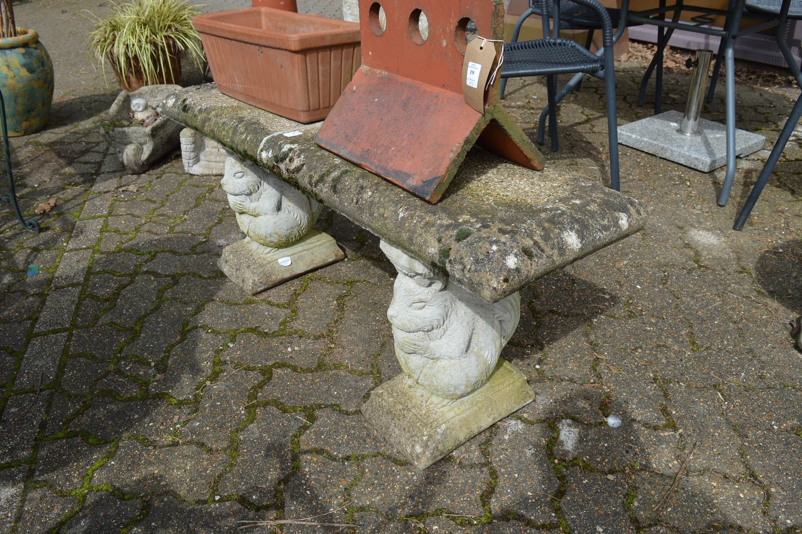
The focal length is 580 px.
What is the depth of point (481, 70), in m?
1.354
